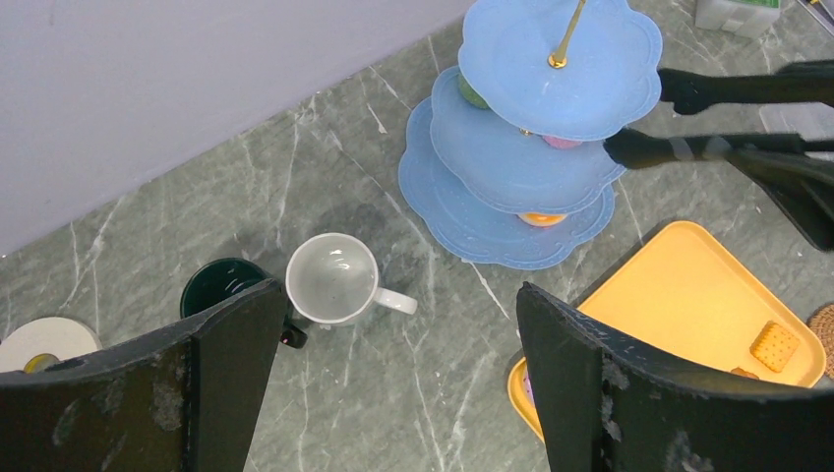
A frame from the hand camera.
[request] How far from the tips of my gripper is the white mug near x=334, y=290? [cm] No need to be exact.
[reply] 33 centimetres
